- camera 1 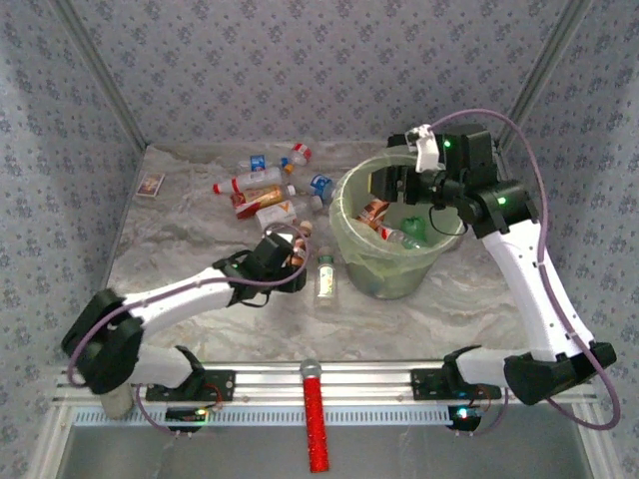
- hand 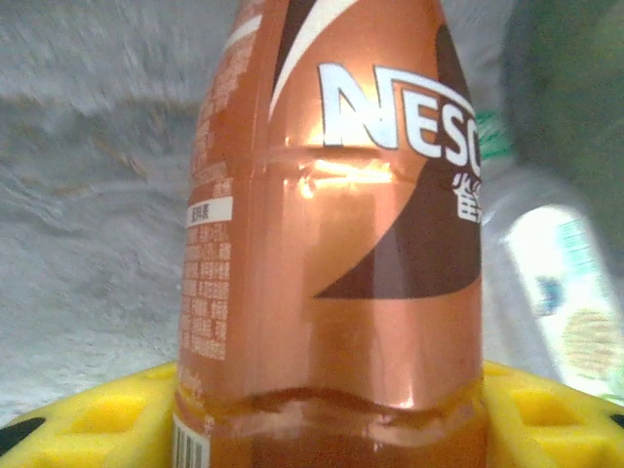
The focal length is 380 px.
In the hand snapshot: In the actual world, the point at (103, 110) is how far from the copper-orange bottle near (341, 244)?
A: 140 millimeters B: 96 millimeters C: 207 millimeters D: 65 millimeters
A: 140 millimeters
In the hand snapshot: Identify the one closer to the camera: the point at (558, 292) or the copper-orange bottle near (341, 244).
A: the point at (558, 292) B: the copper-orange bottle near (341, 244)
B: the copper-orange bottle near (341, 244)
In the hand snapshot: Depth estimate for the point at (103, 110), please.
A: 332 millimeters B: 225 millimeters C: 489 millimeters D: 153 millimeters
D: 153 millimeters
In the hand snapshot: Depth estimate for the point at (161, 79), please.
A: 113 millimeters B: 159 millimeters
B: 159 millimeters
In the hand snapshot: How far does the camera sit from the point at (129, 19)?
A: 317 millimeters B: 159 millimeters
B: 159 millimeters
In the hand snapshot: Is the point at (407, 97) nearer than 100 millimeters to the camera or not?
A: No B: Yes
B: Yes
